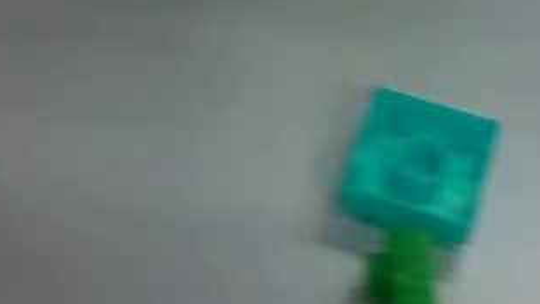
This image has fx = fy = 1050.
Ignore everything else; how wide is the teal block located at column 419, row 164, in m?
0.03m
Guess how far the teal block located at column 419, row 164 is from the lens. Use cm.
25cm
